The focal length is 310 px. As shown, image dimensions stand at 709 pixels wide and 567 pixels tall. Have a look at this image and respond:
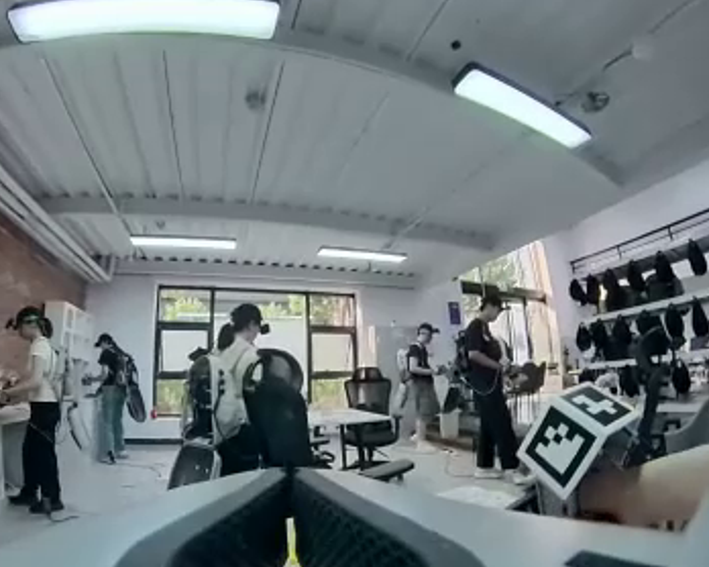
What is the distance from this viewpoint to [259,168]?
2.69 meters

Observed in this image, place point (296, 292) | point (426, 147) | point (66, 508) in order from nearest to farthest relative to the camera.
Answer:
1. point (66, 508)
2. point (426, 147)
3. point (296, 292)

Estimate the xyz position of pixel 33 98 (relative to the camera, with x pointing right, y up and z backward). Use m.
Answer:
(-2.097, 1.400, -1.291)

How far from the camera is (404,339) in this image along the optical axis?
5200 millimetres

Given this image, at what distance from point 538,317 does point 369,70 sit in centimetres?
564.7

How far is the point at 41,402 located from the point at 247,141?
8.279 ft

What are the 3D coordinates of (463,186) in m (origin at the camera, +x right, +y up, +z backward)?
(1.170, 1.030, -3.293)

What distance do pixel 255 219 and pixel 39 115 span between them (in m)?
2.19

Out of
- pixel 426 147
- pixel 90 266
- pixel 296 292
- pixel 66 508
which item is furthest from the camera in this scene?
pixel 296 292

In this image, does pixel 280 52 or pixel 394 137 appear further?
pixel 394 137

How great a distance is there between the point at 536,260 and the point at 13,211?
7.74m

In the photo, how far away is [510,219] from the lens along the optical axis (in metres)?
4.02

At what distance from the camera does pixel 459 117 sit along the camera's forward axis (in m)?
2.32

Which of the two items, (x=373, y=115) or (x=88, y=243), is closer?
(x=373, y=115)

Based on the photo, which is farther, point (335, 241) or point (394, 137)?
point (335, 241)

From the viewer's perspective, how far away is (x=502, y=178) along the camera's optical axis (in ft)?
10.30

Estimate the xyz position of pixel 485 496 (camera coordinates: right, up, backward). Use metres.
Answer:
(0.301, -0.440, -0.567)

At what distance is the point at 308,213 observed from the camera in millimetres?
3440

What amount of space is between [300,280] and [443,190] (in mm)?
2544

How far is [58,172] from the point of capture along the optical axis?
201.8cm

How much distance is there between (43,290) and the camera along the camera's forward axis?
2.47 m

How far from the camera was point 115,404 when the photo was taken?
2708mm

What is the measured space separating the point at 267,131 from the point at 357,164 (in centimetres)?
88.8
